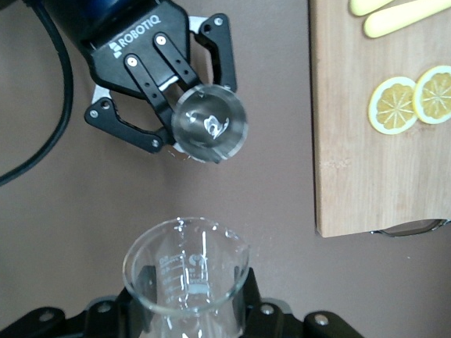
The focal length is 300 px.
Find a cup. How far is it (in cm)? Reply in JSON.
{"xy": [186, 268], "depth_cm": 19.1}
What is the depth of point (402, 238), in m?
0.388
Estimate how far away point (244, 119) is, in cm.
18.1
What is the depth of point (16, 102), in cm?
30.9
